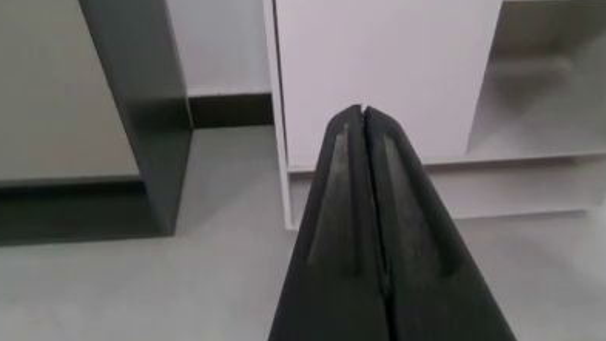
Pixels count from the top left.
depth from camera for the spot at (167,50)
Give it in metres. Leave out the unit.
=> 0.820
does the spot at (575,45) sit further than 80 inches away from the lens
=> no
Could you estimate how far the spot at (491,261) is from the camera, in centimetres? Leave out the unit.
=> 74.6
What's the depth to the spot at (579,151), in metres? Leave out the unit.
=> 0.696
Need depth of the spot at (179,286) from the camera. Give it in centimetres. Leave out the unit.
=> 74.2
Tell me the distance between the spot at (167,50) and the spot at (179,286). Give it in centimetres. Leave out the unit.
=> 37.4
